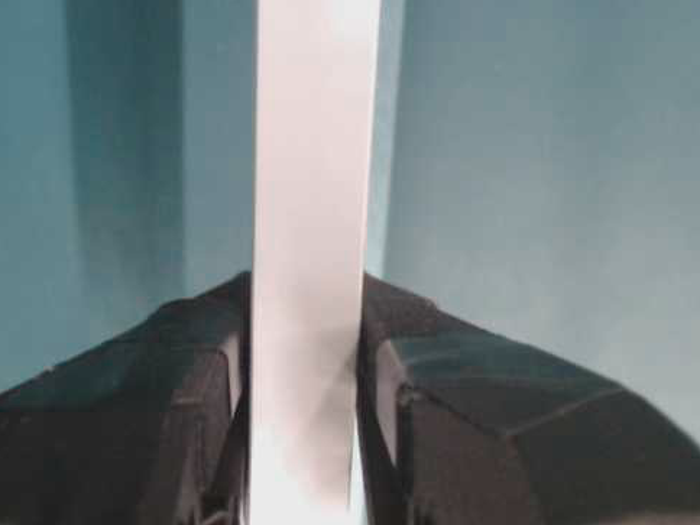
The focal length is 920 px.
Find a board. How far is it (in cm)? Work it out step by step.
Pixel: (314, 120)
Endpoints: (255, 229), (367, 232)
Span in pixels = √((367 - 255)² + (232 - 229)²) = 112 px
Physical span ≈ 1.5 cm
Distance = focal length · physical span / span in pixels = 920 · 1.5 / 112 = 12.3 cm
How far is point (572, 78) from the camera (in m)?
0.271
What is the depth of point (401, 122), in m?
0.276
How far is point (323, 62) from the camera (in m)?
0.115
